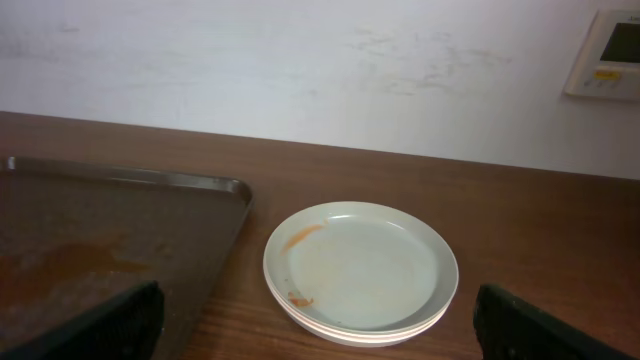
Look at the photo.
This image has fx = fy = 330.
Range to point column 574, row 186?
53 centimetres
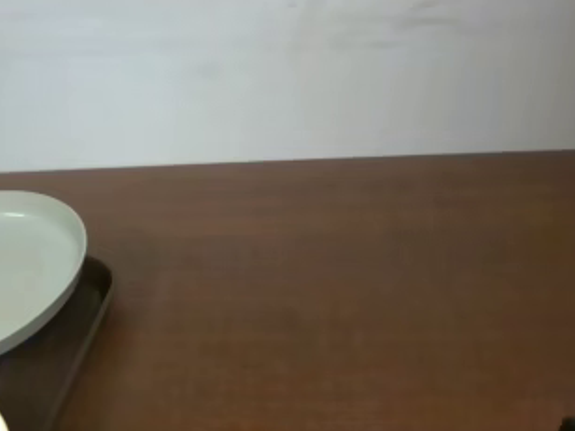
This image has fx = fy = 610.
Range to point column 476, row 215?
50 centimetres
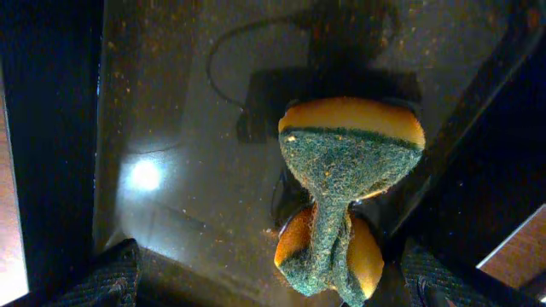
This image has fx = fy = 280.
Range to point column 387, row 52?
11 centimetres
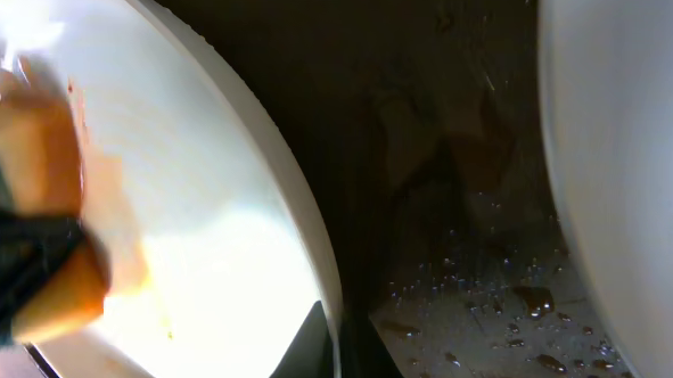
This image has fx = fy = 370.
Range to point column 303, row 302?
11 centimetres
